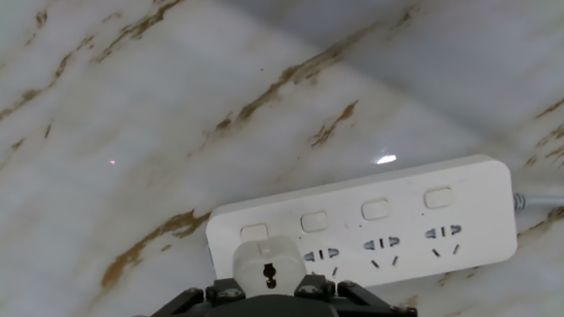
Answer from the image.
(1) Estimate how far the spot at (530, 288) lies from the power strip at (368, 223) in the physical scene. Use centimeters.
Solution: Approx. 15.0 centimetres
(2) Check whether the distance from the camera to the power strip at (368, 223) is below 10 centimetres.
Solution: No
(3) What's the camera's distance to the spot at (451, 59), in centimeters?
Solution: Approx. 31.3 centimetres
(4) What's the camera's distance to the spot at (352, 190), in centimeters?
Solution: Approx. 29.9 centimetres
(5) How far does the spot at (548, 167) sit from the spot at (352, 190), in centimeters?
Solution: Approx. 15.1 centimetres
